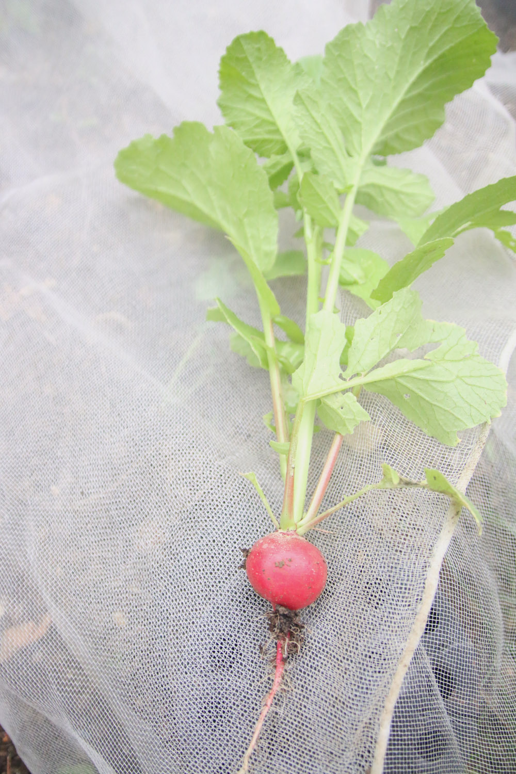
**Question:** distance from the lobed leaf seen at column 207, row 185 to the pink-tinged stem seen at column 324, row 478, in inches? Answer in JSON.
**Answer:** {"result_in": 5.6}

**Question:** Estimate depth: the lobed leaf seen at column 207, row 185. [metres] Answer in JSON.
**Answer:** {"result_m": 0.287}

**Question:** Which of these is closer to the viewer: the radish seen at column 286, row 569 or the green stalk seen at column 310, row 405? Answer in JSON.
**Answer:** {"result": "radish"}

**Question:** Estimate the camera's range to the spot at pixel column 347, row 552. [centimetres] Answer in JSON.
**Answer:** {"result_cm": 25.2}

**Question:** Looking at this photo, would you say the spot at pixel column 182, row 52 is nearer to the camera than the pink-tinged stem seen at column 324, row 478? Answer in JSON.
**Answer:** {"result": false}

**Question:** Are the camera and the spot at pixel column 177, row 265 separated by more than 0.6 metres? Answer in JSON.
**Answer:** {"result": false}

